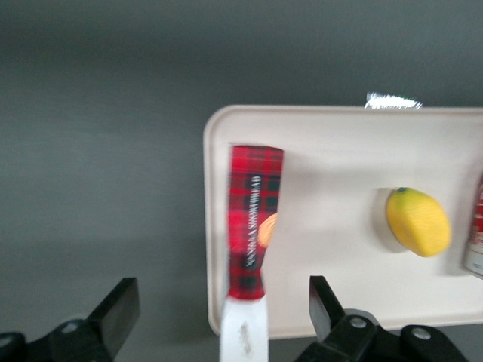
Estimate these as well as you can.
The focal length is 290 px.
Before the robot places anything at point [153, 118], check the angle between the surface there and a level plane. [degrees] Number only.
0
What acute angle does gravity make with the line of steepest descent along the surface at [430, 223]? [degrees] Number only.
79
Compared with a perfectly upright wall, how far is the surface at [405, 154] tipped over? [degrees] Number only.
89
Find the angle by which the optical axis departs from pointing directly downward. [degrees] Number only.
9
